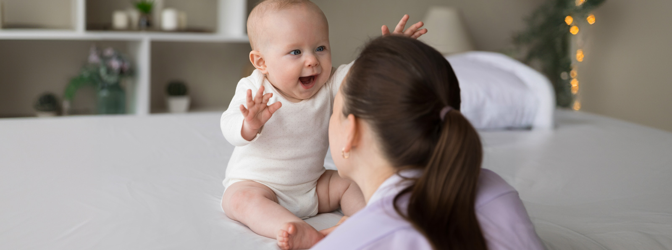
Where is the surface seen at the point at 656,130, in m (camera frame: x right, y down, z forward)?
(1.29, 0.02, 2.05)

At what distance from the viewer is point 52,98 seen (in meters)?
2.54

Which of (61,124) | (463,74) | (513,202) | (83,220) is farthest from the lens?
(463,74)

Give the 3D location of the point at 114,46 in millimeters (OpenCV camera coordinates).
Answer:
(-1206, -431, 2773)

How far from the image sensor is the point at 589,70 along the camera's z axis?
11.7 feet

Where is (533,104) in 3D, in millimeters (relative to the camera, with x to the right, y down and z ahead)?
(767, -78, 1975)

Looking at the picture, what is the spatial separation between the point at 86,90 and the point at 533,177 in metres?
2.36

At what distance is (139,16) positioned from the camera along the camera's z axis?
258 centimetres

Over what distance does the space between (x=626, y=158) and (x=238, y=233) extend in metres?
1.27

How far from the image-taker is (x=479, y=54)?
229cm

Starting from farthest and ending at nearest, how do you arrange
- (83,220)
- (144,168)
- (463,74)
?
(463,74)
(144,168)
(83,220)

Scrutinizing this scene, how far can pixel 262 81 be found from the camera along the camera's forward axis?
0.96 metres

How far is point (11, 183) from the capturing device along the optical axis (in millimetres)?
1069

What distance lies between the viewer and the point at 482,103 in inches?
75.5

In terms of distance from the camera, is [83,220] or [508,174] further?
[508,174]

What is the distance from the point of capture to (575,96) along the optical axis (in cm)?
333

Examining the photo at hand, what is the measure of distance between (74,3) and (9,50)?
1.42 feet

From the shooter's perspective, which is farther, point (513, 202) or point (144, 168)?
point (144, 168)

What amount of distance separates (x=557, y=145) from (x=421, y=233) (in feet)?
4.31

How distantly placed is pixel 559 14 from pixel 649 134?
1.45m

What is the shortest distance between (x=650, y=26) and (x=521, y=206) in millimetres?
2938

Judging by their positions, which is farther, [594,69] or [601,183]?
[594,69]

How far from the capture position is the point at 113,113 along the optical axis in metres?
2.62
